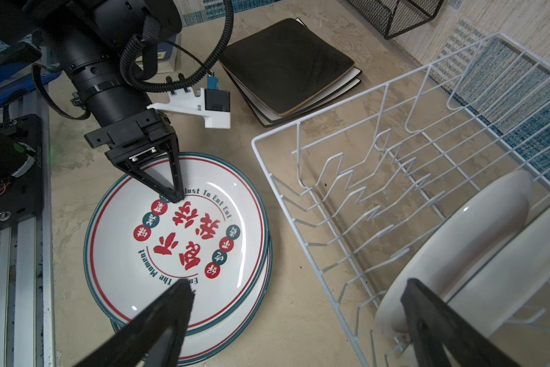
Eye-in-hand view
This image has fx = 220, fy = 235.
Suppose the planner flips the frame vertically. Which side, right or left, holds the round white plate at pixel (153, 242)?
Left.
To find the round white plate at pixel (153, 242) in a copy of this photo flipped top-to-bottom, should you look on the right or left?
Left.
